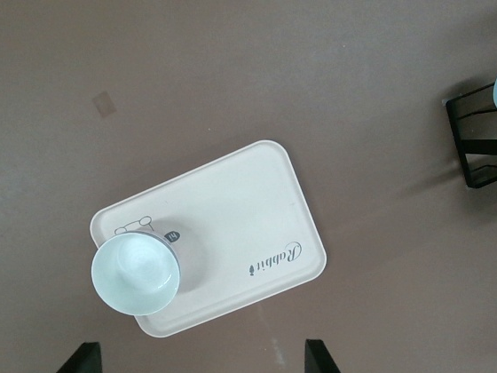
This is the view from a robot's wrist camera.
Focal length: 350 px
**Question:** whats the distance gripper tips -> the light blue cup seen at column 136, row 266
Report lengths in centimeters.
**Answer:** 36.2

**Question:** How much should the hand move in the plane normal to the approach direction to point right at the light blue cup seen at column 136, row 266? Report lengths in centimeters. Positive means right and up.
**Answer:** (-12.3, -4.1)

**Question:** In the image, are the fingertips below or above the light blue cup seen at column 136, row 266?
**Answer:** below

